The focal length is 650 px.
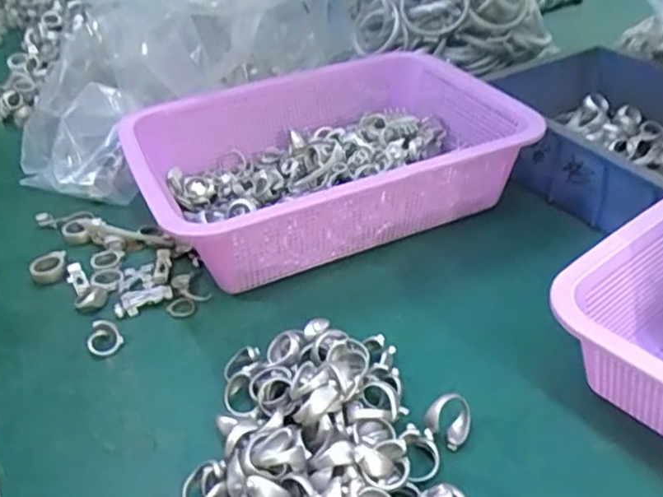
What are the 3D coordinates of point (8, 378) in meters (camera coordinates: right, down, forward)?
(-0.209, 0.084, 0.429)

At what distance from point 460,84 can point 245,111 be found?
19.7cm

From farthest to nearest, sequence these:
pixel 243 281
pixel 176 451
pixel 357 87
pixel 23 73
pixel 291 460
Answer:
pixel 23 73 > pixel 357 87 > pixel 243 281 > pixel 176 451 > pixel 291 460

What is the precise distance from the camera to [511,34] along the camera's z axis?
68.4 centimetres

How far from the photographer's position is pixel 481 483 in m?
0.341

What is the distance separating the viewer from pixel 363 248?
507mm

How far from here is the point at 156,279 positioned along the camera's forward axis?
1.631 feet

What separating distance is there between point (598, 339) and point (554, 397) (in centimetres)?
7.5

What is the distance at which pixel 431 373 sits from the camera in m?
0.404

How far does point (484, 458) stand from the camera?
0.353 meters

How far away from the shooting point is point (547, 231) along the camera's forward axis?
1.699 ft

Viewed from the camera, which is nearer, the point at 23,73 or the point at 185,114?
the point at 185,114

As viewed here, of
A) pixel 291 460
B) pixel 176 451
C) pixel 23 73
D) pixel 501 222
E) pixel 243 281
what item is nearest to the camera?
pixel 291 460

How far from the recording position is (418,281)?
0.480m

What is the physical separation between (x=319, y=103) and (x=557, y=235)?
0.876ft

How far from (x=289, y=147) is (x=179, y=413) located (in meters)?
0.284

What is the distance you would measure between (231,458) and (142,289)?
19.1 cm

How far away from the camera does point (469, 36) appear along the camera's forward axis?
0.690 meters

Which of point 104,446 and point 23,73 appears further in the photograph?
point 23,73

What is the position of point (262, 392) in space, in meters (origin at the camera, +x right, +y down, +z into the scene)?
(-0.040, 0.084, 0.380)

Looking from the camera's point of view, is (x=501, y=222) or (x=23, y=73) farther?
(x=23, y=73)

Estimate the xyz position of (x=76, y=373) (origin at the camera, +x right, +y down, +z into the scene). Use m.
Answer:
(-0.167, 0.082, 0.431)

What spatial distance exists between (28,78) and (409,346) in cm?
54.5
